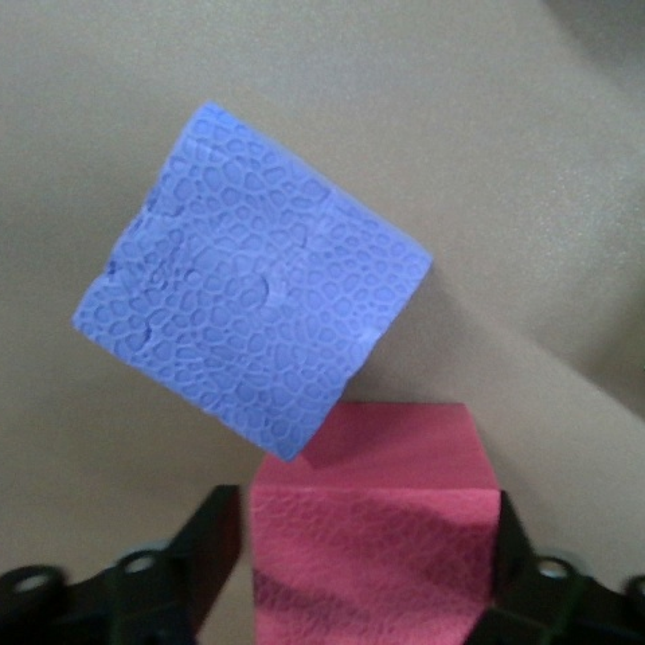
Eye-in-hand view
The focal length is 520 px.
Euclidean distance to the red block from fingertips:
4.3 centimetres.
